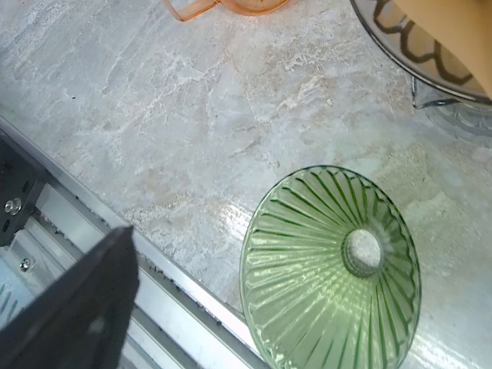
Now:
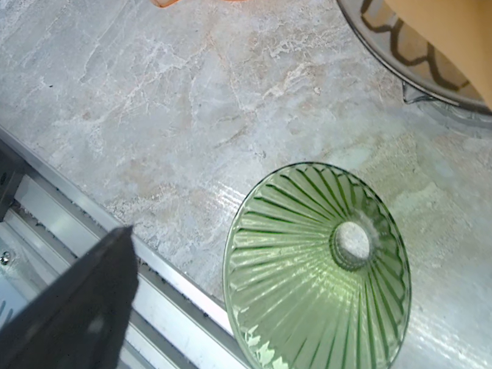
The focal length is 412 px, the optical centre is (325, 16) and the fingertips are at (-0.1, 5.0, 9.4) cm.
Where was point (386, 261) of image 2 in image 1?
[397, 264]
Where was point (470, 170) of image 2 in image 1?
[478, 179]
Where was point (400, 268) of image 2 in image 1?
[411, 268]
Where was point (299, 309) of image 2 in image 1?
[311, 314]
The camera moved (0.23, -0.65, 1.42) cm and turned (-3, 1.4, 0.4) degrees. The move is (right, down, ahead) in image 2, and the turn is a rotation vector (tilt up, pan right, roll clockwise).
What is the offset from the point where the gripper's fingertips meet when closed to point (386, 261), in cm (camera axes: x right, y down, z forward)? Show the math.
Same point in image 1: (397, 264)
Lens distortion: small
Corrected for the turn = (397, 264) rotated by (3, -1.4, -0.4) degrees = (386, 234)
Shift in y = 234 − 261 = -27 px
Pixels from centre = 234 − 16 = 218 px
Depth = (focal length × move down − pixels from centre × move ahead) / shift = (412 × (-0.65) − 218 × 1.42) / (-27) = (-267.8 − 309.56) / (-27) = -577.36 / (-27) = 21.4 cm
Right of the camera ≈ 3.2 cm
Down from the camera ≈ 12.0 cm
From the fingertips = (right, down, depth) − fingertips = (3.2, 12.0, 21.4) − (-0.1, 5.0, 9.4) = (3.3, 7.0, 12.0) cm
Would closing now pinch that exact spot? no
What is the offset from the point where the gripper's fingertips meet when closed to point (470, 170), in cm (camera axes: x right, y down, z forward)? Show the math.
Same point in image 1: (478, 179)
Lens distortion: small
Corrected for the turn = (478, 179) rotated by (3, -1.4, -0.4) degrees = (465, 152)
Shift in y = 152 − 170 = -18 px
Pixels from centre = 152 − 16 = 136 px
Depth = (focal length × move down − pixels from centre × move ahead) / shift = (412 × (-0.65) − 136 × 1.42) / (-18) = (-267.8 − 193.12) / (-18) = -460.92 / (-18) = 25.6 cm
Right of the camera ≈ 9.0 cm
Down from the camera ≈ 9.0 cm
From the fingertips = (right, down, depth) − fingertips = (9.0, 9.0, 25.6) − (-0.1, 5.0, 9.4) = (9.1, 4.0, 16.2) cm
Would closing now pinch that exact spot? no
